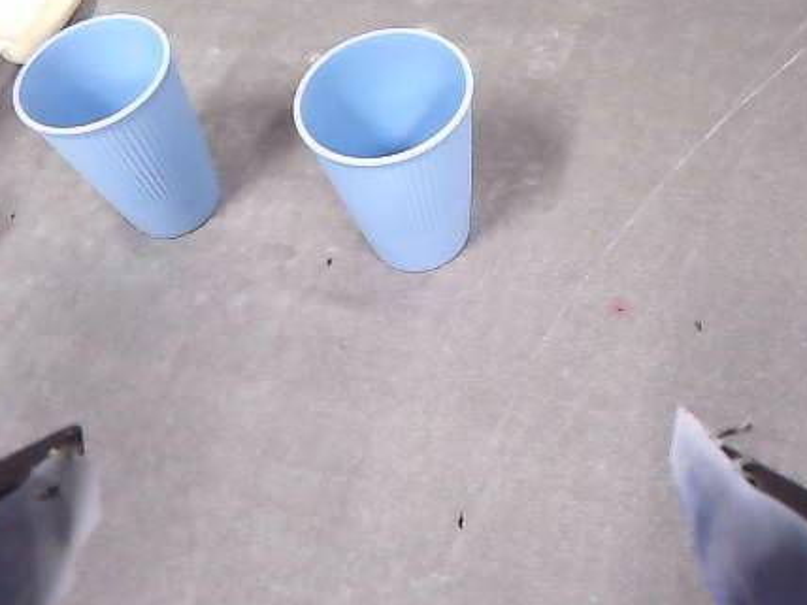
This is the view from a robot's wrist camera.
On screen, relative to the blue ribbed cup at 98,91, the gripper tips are lower.
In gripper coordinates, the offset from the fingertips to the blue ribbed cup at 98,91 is 16.0 cm left, 0.3 cm up and 36.1 cm forward.
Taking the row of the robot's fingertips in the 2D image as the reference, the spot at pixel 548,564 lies below it.
